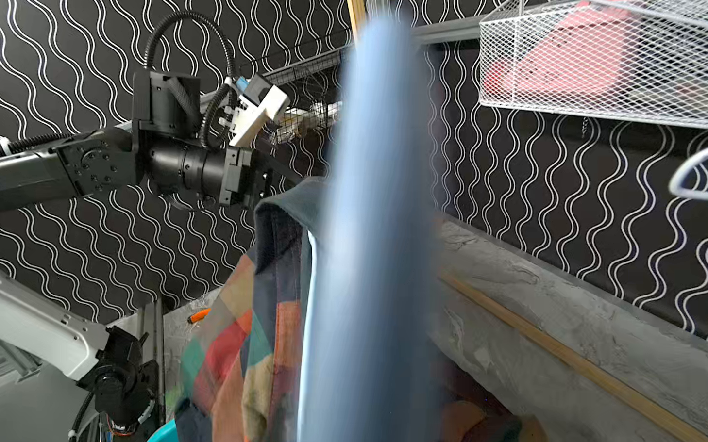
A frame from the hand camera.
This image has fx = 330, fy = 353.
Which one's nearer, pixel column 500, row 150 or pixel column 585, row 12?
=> Pixel column 585, row 12.
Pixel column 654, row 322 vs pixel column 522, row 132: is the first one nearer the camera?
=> Yes.
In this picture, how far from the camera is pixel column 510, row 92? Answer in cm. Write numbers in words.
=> Forty-eight centimetres.
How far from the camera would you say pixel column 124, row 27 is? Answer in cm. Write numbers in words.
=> Fifty-five centimetres.
